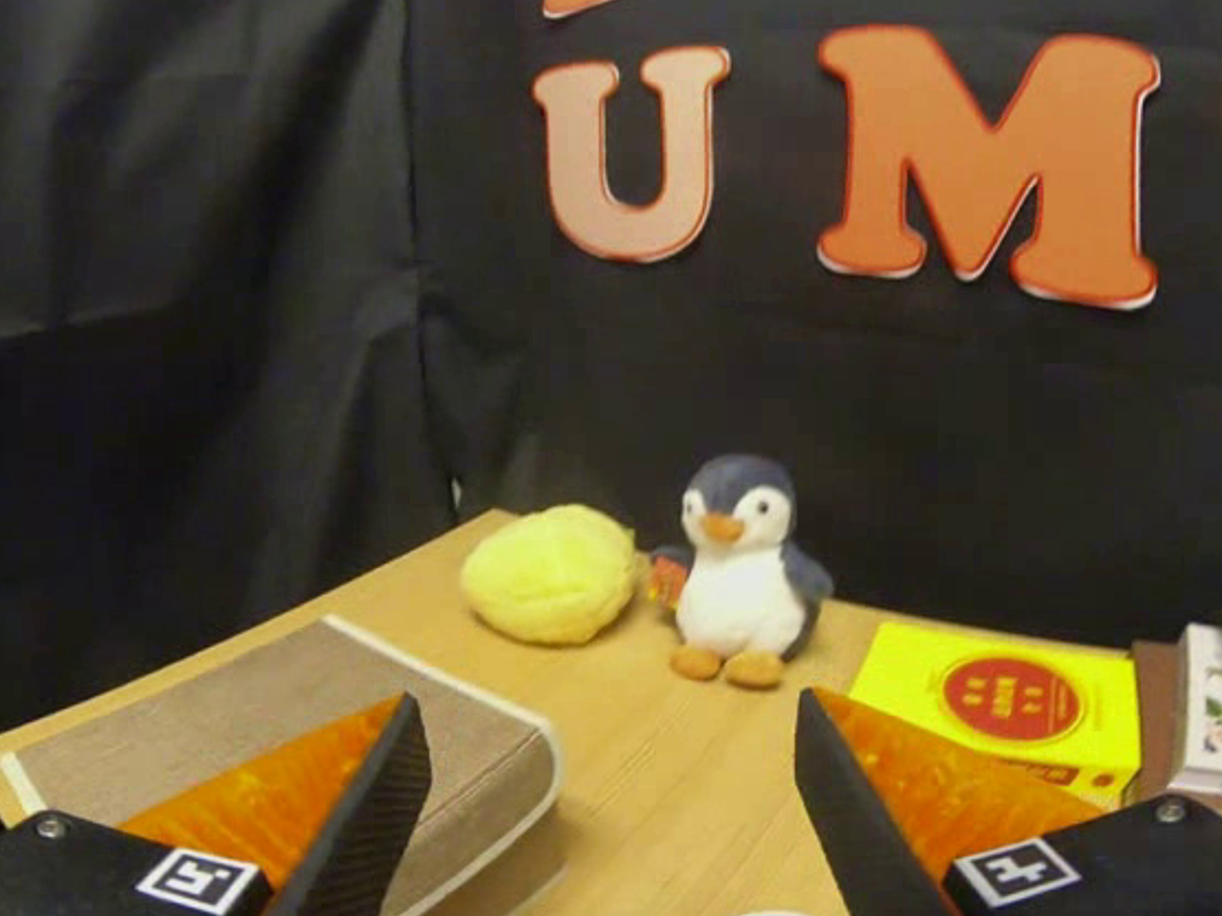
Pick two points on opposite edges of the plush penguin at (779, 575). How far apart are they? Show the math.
True span ≈ 13.4 cm
Edge pixels: (687, 562), (833, 584)
Apparent span = √((833 - 687)² + (584 - 562)²) = 148 px
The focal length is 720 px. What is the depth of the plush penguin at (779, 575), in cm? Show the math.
Distance from the camera = focal length × true span / apparent span = 720 × 13.4 / 148 = 65.2 cm
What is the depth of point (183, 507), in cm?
94.2
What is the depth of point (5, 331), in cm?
68.5
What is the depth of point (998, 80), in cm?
60.8
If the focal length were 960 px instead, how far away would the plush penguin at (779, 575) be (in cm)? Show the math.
Distance from the camera = focal length × true span / apparent span = 960 × 13.4 / 148 = 86.9 cm
